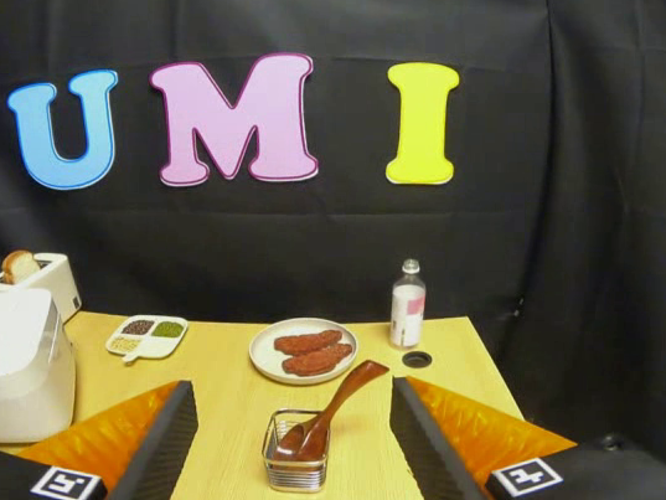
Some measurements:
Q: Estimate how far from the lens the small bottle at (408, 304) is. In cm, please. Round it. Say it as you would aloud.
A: Sixty-nine centimetres.
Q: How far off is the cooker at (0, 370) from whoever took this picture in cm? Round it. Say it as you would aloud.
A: Thirty-seven centimetres.
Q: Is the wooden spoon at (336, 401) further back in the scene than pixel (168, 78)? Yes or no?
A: No.
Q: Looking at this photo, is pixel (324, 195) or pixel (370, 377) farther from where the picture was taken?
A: Pixel (324, 195).
